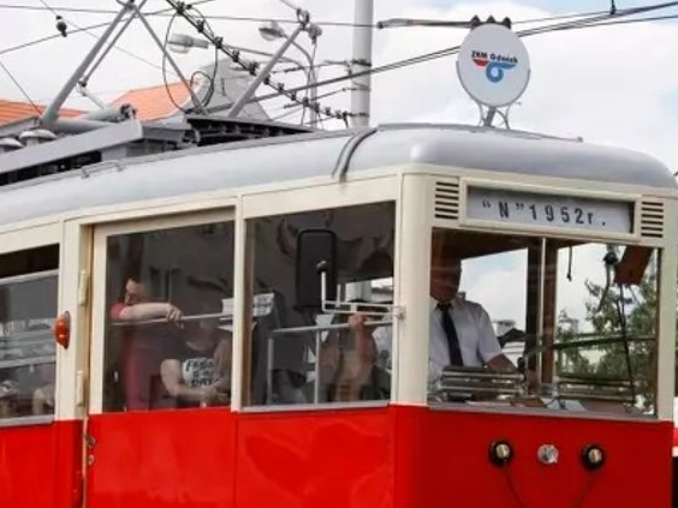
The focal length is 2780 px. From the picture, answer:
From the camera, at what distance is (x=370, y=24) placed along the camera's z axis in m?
30.1

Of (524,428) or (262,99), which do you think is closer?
(524,428)

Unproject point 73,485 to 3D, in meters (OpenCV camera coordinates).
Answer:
(-1.57, 1.38, 16.47)

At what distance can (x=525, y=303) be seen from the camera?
14982mm

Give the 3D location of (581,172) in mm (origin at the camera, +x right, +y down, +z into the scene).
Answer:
(1326, -447, 15247)

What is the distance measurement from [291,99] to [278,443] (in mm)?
18567

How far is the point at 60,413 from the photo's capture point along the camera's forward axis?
16.6 metres

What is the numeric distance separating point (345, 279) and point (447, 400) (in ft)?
2.79

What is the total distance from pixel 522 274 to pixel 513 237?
21cm

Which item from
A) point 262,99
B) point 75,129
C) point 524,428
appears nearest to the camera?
point 524,428

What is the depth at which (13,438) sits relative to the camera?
56.1 feet

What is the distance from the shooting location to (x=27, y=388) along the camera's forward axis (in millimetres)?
17081

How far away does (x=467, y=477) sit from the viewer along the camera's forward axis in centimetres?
1455

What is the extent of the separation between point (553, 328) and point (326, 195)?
143cm

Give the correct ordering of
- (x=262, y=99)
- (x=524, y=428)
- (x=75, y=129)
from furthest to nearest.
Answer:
(x=262, y=99)
(x=75, y=129)
(x=524, y=428)

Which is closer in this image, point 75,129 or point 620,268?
point 620,268

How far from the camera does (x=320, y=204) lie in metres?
15.0

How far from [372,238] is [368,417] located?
98 centimetres

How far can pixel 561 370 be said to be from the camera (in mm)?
15097

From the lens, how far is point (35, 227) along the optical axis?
17.1 m

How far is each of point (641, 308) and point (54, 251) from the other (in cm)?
375

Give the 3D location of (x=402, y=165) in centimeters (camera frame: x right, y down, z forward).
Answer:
(33, -47, 1469)
